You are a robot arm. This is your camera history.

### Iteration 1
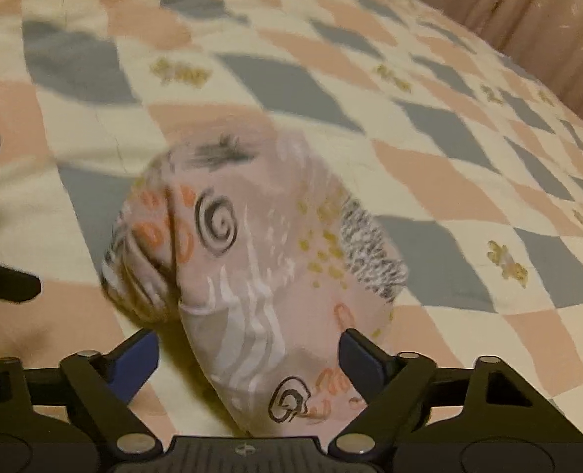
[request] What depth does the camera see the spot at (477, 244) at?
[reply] 41.6 cm.
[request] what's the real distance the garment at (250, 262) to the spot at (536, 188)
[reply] 62.2 cm.
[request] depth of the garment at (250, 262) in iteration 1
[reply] 21.0 cm.
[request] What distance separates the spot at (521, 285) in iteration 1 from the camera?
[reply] 41.1 cm.

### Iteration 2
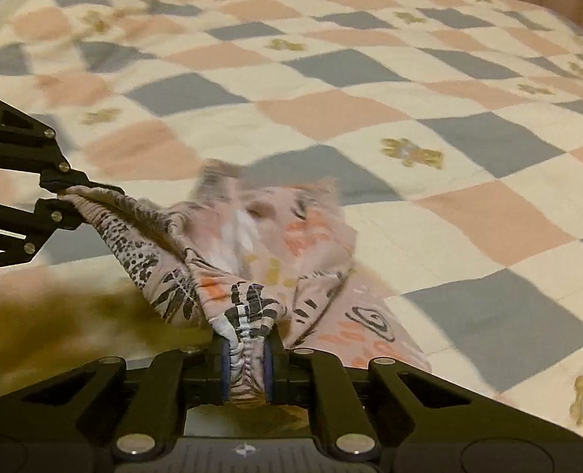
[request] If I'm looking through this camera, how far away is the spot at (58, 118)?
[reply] 52.1 cm.
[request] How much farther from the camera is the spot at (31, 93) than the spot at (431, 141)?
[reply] 7.2 cm.
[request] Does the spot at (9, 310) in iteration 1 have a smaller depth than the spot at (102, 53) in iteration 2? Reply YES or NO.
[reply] YES.
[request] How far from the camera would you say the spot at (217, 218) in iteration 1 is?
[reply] 20.6 cm.
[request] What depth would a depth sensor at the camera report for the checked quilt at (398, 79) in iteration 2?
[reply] 55.9 cm.
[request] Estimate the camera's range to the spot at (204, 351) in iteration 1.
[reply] 19.3 cm.
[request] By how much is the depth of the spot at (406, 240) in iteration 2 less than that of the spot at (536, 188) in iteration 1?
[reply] 21.2 cm.
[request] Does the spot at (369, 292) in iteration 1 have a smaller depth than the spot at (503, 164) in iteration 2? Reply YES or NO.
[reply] YES.
